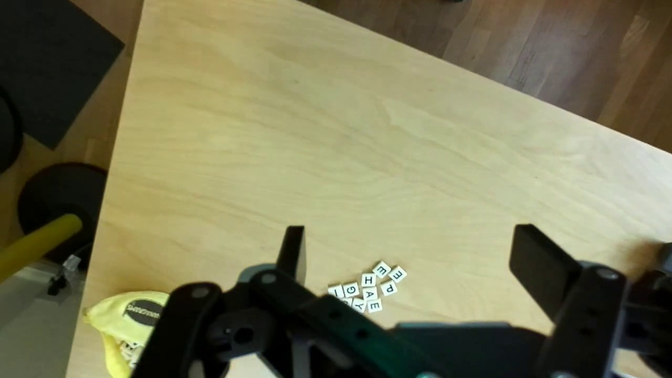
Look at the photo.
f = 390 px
From the tiles @ 370,293 to point 7,56 it is 1321 mm.
The tiles @ 370,293 sits 526 mm from the camera.
Relative to the camera, point 13,288 sits at a depth of 1181 mm.
A straight line from point 157,198 to point 551,175 would be 494 mm long.
From the viewpoint of this photo, point 551,175 is 492 mm away.
Point 358,158 is at a depth of 471 mm.
From the camera's viewpoint, the closer of point 486,124 and point 7,56 is point 486,124.
Looking through the camera, point 157,198 is about 471 mm away.
